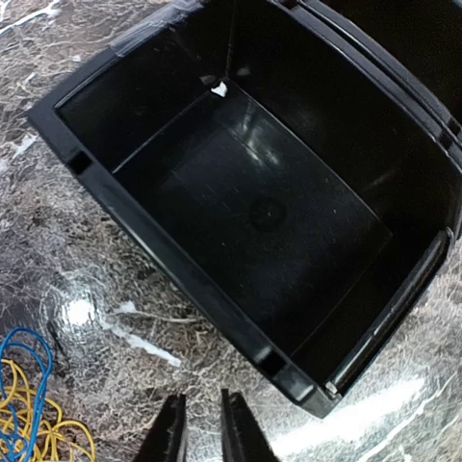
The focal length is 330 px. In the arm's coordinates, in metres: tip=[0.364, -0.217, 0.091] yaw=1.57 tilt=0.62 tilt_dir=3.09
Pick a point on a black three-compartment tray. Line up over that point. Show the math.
Black three-compartment tray: at (294, 153)
Going straight down, the gripper lands at: (199, 362)
Offset right in the image: about 0.057 m
Offset up in the image: about 0.116 m
Image right, in the arm's axes = (cos(yaw), sin(yaw)) = (cos(1.57), sin(1.57)) = (0.001, 1.000)
Image up, in the arm's axes = (-sin(yaw), cos(yaw)) = (-1.000, 0.001)
Move = offset right * image right + offset up * image up = 0.057 * (0.001, 1.000) + 0.116 * (-1.000, 0.001) = (-0.116, 0.057) m
Goal = tip + move = (0.364, -0.217) + (-0.116, 0.057) = (0.248, -0.160) m
Distance to move = sqrt((-0.116)^2 + 0.057^2) = 0.129 m
Lined up before moving (within 0.02 m)? 0.129 >= 0.02, so no
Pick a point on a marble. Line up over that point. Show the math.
Marble: at (7, 245)
Going straight down, the gripper lands at: (199, 362)
Offset right in the image: about -0.117 m
Offset up in the image: about 0.064 m
Image right, in the arm's axes = (cos(yaw), sin(yaw)) = (cos(1.57), sin(1.57)) = (0.001, 1.000)
Image up, in the arm's axes = (-sin(yaw), cos(yaw)) = (-1.000, 0.001)
Move = offset right * image right + offset up * image up = -0.117 * (0.001, 1.000) + 0.064 * (-1.000, 0.001) = (-0.064, -0.117) m
Goal = tip + move = (0.364, -0.217) + (-0.064, -0.117) = (0.300, -0.334) m
Distance to move = sqrt((-0.064)^2 + (-0.117)^2) = 0.133 m
Lined up before moving (within 0.02 m)? 0.133 >= 0.02, so no
